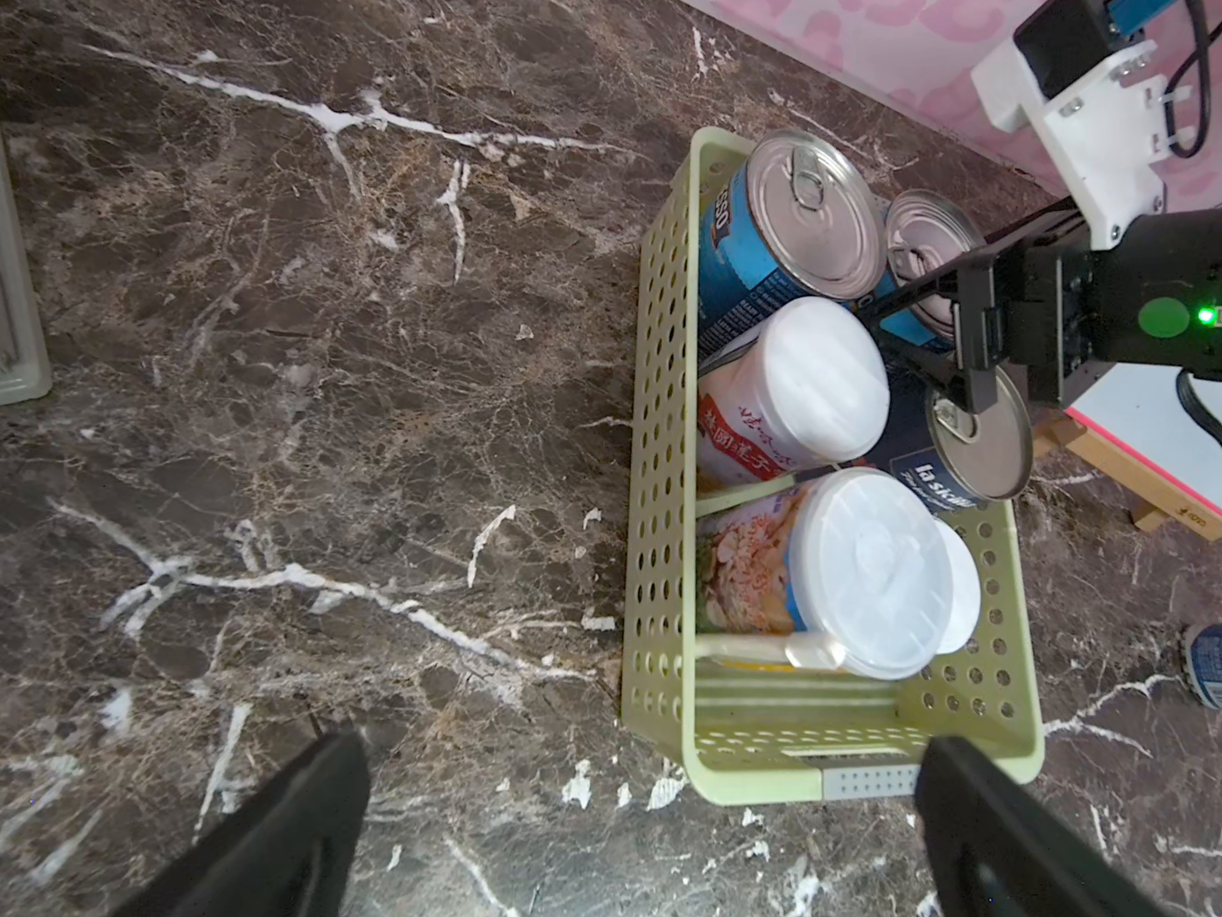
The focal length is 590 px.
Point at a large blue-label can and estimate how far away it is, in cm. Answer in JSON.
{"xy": [791, 227], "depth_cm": 26.9}
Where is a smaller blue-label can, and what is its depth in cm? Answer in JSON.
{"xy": [960, 457], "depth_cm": 28.5}
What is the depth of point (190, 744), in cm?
22.3
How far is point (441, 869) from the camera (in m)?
0.247
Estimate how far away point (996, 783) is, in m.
0.083
